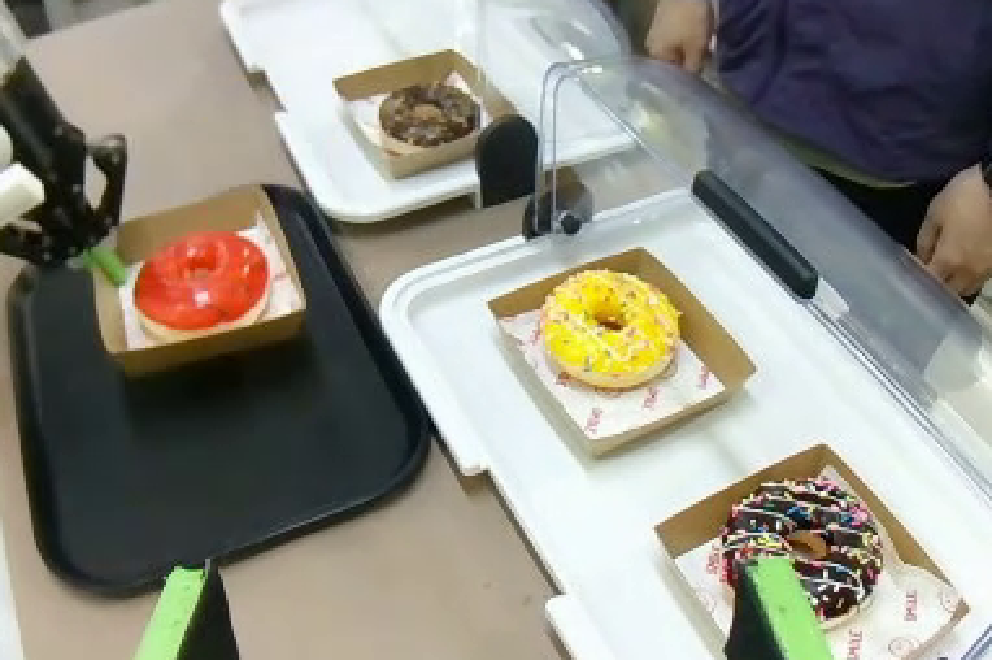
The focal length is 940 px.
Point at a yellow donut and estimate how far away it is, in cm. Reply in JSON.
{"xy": [606, 320], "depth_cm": 63.9}
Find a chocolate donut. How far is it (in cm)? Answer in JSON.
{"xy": [814, 526], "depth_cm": 50.2}
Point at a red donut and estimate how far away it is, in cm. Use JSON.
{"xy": [203, 281], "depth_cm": 60.1}
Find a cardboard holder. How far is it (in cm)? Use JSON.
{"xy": [705, 333], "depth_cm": 63.5}
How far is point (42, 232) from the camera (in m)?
0.56
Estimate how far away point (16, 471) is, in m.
0.56
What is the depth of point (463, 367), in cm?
63.4
